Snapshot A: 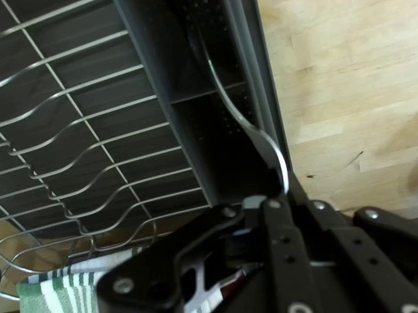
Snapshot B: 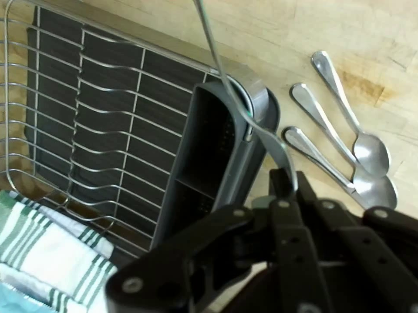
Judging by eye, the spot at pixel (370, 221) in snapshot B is 5in from the camera.
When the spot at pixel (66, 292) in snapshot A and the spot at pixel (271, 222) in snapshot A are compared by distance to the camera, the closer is the spot at pixel (271, 222) in snapshot A.
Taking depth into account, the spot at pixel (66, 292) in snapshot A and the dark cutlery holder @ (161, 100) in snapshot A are 11in apart.
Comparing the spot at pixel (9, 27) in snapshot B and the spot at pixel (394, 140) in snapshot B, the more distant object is the spot at pixel (9, 27) in snapshot B.
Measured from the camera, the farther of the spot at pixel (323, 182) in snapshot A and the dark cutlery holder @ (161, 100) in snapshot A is the spot at pixel (323, 182) in snapshot A.
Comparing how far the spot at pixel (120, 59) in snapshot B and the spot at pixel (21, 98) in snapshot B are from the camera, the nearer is the spot at pixel (120, 59) in snapshot B.
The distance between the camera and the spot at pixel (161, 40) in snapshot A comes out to 8in.
